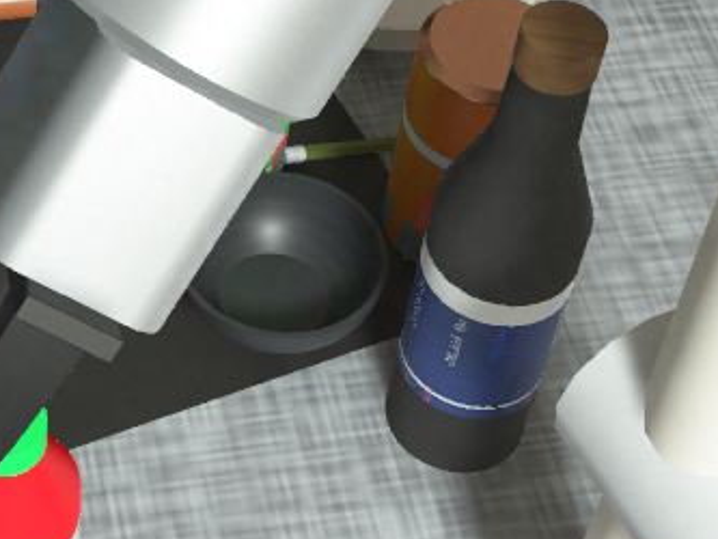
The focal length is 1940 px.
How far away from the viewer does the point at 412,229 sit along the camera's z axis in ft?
2.898

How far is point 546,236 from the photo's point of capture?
28.50 inches

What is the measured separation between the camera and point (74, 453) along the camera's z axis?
32.05 inches

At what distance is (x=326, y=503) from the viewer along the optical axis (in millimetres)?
816
